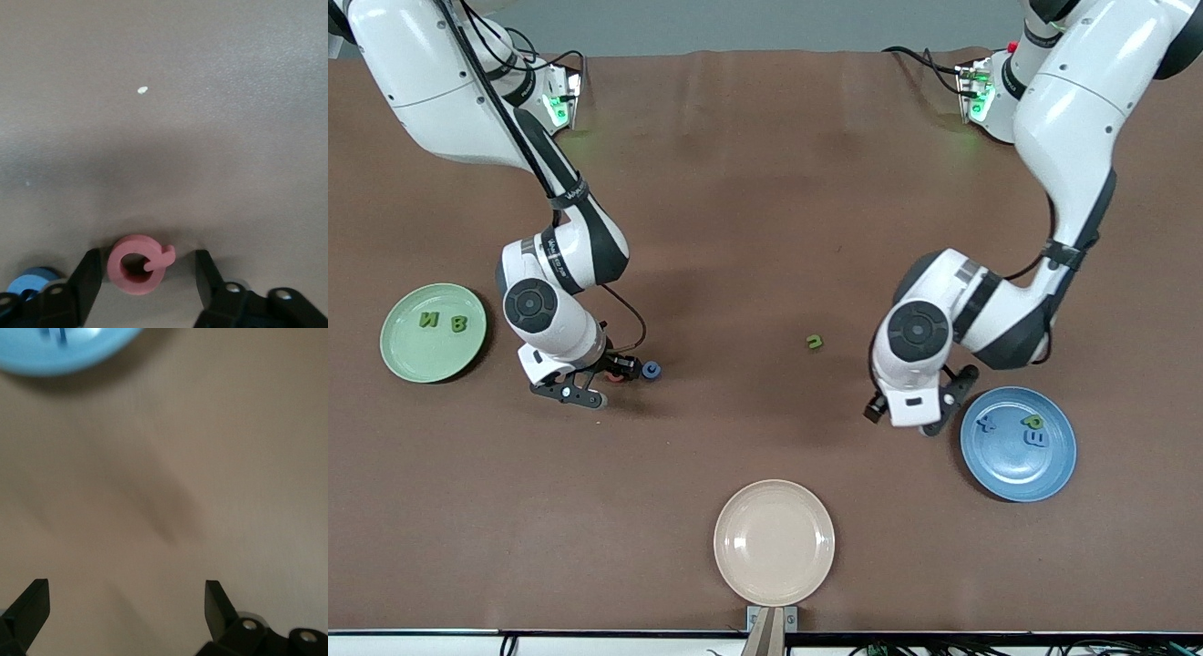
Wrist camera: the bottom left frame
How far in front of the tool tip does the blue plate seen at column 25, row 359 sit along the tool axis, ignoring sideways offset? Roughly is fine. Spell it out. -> Forty-three millimetres.
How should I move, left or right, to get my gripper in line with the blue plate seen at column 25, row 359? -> Left.
